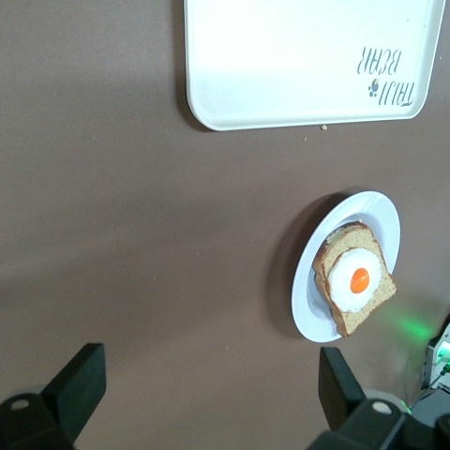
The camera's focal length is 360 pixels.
1. Does the bread have to shift right or left so it's in the horizontal middle of the photo?
left
2. Without moving the gripper, would the plate at column 370, row 208 need to be moved left to get in line with it?
yes
3. In the camera frame, which vertical direction should the end effector take to reach the plate at column 370, row 208: down or up?
up
